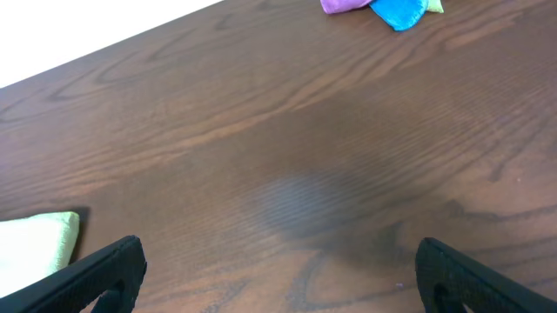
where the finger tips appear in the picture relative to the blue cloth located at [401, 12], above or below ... Below
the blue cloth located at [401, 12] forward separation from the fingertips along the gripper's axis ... 15.6 inches
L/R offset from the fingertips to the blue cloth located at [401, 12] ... Right 7.3 inches
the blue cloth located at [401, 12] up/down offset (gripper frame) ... Up 3.6 inches
